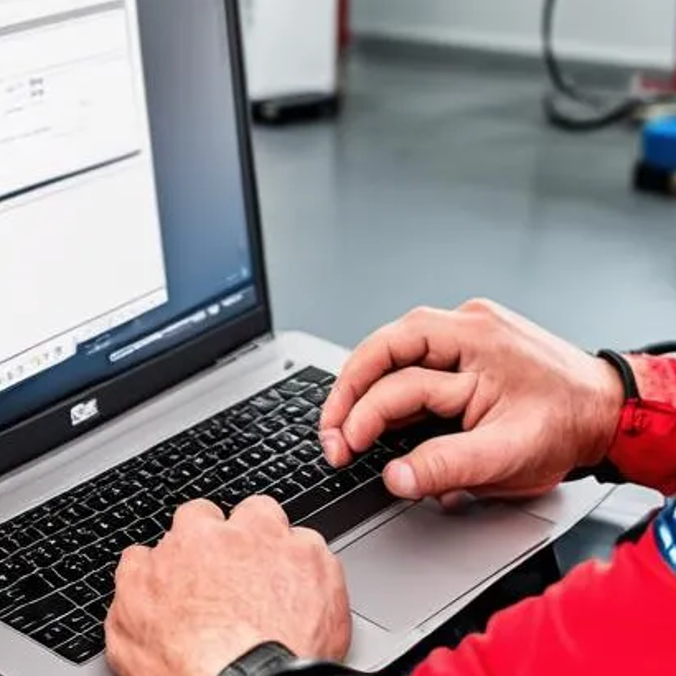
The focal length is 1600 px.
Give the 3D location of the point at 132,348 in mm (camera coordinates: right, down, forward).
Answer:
(-152, 8, 1180)

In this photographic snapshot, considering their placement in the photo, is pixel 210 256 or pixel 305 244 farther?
pixel 305 244

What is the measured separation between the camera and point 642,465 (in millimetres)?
1164

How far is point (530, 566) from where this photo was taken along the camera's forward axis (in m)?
1.15

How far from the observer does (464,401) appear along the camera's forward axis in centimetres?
112

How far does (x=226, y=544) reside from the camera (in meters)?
0.89

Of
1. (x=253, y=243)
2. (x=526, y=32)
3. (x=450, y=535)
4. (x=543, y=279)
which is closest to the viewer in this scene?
(x=450, y=535)

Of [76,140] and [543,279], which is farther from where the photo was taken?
[543,279]

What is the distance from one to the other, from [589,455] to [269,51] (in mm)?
3172

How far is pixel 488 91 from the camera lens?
485 centimetres

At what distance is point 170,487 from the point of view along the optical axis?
1085mm

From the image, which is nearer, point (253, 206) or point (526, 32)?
point (253, 206)

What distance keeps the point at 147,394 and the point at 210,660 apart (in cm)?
43

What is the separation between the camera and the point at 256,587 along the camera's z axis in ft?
2.82

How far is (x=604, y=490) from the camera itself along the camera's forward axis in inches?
46.4

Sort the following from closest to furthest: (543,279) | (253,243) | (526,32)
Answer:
(253,243)
(543,279)
(526,32)

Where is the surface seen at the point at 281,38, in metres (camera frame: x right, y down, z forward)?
(-0.15, -0.79, 4.22)

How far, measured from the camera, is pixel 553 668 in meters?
0.61

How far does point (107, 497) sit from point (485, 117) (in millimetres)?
3472

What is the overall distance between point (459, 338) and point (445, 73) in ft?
13.6

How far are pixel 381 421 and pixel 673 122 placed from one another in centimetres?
250

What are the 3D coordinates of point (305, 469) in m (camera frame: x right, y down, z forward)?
(-0.02, 0.09, 1.14)

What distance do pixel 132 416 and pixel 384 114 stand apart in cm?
333
